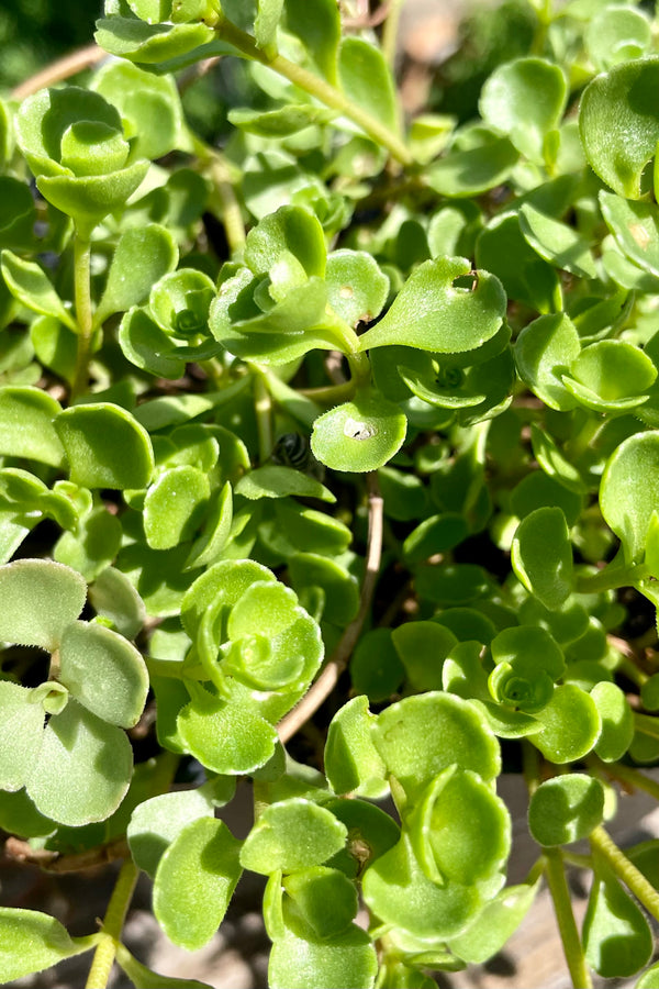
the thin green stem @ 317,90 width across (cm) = 0.3
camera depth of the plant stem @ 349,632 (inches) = 7.9
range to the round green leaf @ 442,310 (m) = 0.178
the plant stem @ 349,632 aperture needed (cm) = 0.2
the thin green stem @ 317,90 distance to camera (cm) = 20.2
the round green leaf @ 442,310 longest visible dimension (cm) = 2.0
